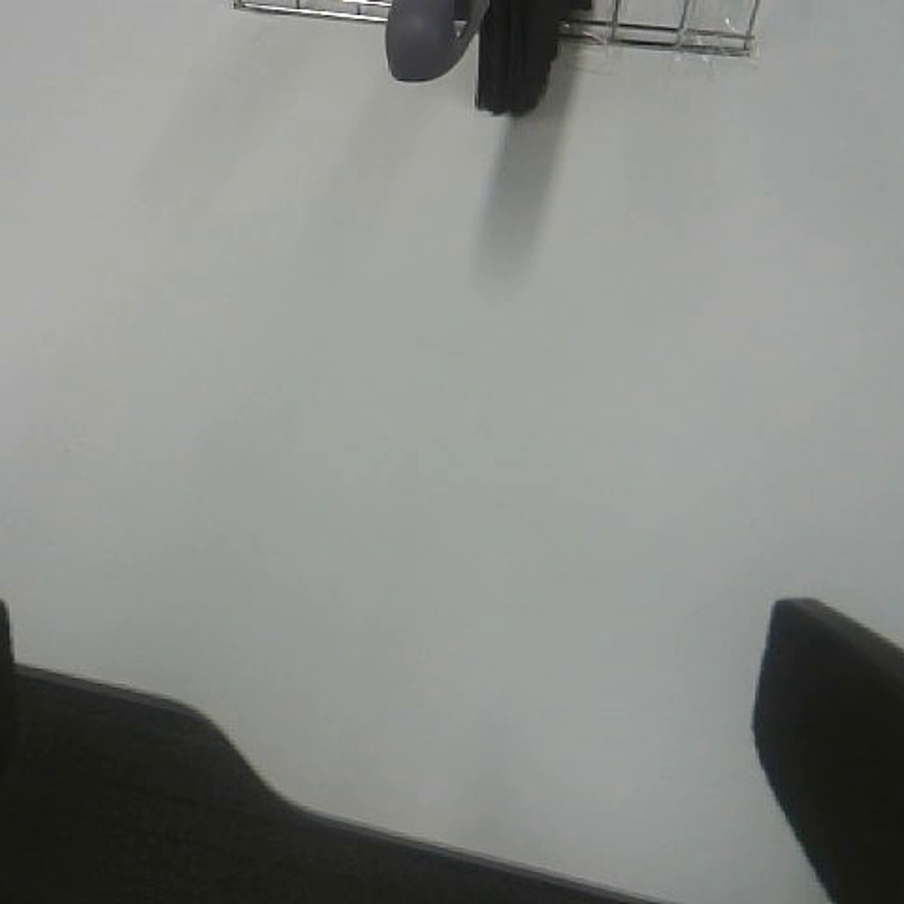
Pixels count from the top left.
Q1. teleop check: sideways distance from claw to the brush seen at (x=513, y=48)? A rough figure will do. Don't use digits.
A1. right: seven centimetres

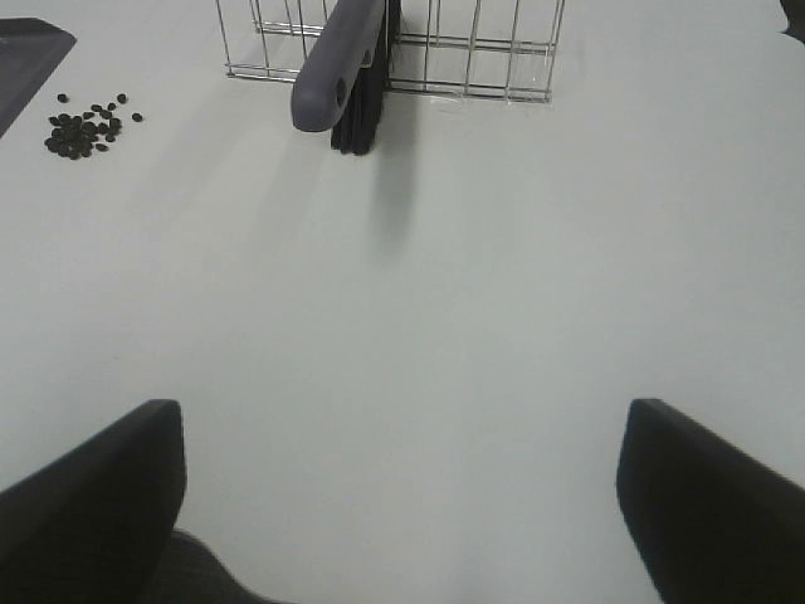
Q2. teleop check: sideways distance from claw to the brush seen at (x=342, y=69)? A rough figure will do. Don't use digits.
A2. left: three centimetres

